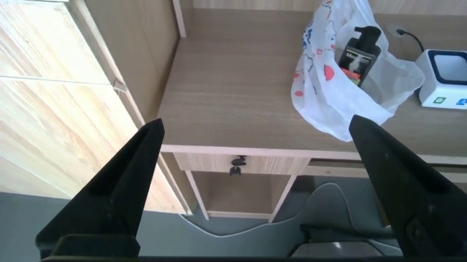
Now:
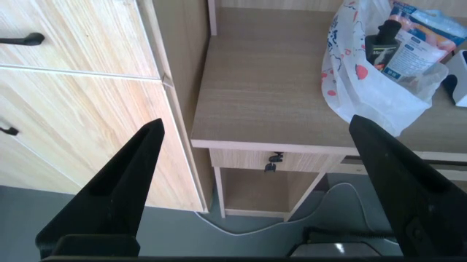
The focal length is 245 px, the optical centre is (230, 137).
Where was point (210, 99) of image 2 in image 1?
[174, 102]
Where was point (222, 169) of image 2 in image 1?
[193, 172]
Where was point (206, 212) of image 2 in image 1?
[190, 214]
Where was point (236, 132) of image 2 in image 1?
[196, 136]
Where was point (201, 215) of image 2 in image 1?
[185, 217]
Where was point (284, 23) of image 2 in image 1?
[257, 23]
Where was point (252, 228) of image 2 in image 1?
[237, 229]
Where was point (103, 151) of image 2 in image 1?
[73, 156]
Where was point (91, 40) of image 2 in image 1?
[32, 45]
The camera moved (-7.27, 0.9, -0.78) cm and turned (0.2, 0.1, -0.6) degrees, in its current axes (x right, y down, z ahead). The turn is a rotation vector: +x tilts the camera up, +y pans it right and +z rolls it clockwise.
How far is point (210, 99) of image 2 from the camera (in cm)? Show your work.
Same point in image 1: (174, 102)
Lens distortion: small
Corrected for the turn = (174, 102) rotated by (-0.2, -0.1, 0.6) degrees = (174, 102)
Disparity in x = 174 - 210 = -36 px
Pixels from centre = 174 - 230 = -56 px
Depth = (focal length * move right - pixels from centre * move ahead) / disparity = (245 * (-7.27) - (-56) * (-0.78)) / (-36) = (-1781.15 - 43.68) / (-36) = -1824.83 / (-36) = 50.7 cm
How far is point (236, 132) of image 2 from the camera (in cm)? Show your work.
Same point in image 1: (196, 136)
Lens distortion: small
Corrected for the turn = (196, 136) rotated by (-0.2, -0.1, 0.6) degrees = (196, 136)
Disparity in x = 196 - 236 = -40 px
Pixels from centre = 196 - 230 = -34 px
Depth = (focal length * move right - pixels from centre * move ahead) / disparity = (245 * (-7.27) - (-34) * (-0.78)) / (-40) = (-1781.15 - 26.52) / (-40) = -1807.67 / (-40) = 45.2 cm
